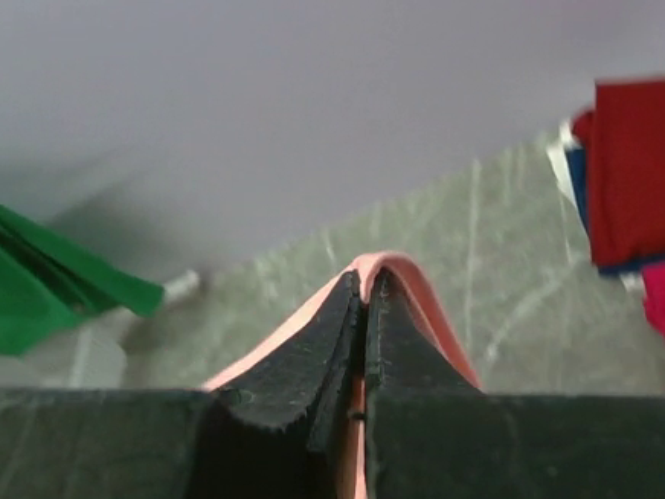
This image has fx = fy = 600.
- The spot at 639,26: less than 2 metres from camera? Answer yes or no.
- yes
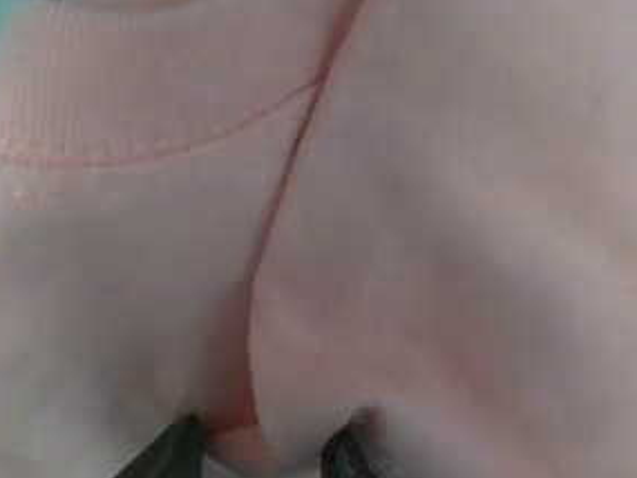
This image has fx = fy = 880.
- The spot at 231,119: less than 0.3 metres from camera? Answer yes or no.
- yes
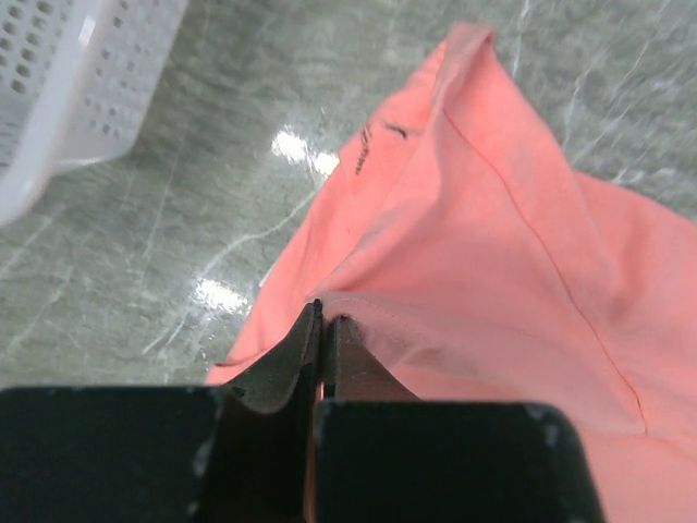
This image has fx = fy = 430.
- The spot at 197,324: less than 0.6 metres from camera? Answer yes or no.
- yes
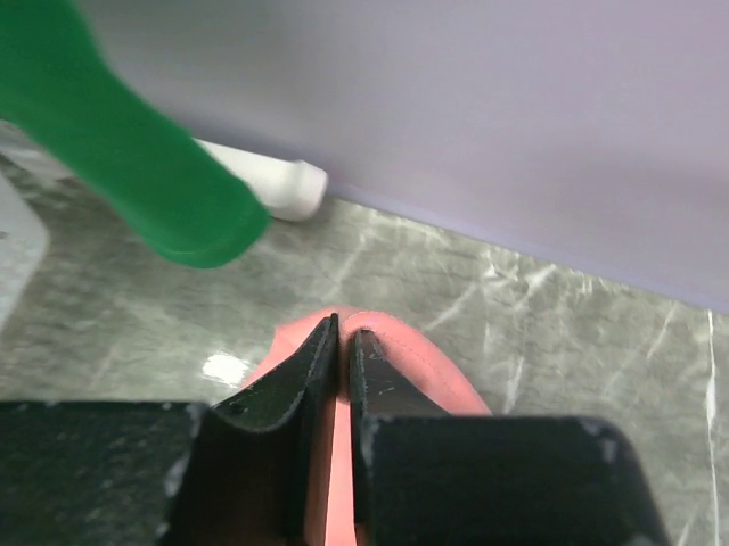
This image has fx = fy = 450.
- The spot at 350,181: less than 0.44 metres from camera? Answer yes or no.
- yes
